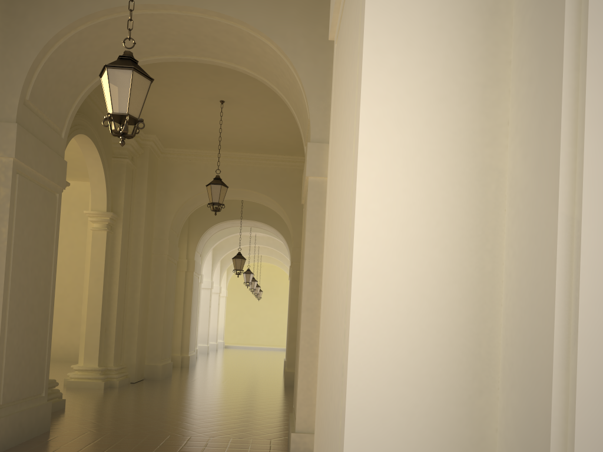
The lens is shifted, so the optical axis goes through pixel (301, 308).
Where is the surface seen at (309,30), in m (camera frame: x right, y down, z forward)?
(0.10, -3.48, 6.47)

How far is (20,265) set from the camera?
6.59 meters

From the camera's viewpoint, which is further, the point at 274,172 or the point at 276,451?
the point at 274,172

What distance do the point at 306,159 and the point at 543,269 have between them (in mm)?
5248

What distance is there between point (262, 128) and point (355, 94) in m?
11.5

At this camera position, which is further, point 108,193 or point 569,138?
point 108,193

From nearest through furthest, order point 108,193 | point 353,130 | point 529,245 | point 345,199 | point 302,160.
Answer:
point 529,245 < point 353,130 < point 345,199 < point 108,193 < point 302,160

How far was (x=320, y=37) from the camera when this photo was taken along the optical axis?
6470 mm

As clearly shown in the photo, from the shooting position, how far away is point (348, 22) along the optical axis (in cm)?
247

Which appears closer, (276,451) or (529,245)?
(529,245)

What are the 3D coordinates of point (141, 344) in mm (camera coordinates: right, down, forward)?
(-4373, 975, 14053)

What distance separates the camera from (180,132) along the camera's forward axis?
1337 centimetres

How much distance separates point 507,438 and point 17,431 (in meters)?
6.63

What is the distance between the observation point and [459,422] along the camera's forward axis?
1.84m

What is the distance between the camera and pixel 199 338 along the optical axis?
1108 inches

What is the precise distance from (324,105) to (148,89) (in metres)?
2.42

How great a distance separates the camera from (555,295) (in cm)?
150

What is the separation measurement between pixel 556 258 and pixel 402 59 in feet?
3.05

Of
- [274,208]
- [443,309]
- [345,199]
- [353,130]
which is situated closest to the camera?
[443,309]

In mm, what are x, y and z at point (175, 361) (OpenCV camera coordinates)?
(-4625, 1945, 18973)

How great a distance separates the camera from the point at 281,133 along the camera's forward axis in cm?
1313

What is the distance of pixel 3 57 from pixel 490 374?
7026 mm

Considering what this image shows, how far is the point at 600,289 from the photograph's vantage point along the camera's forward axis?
1.47 m
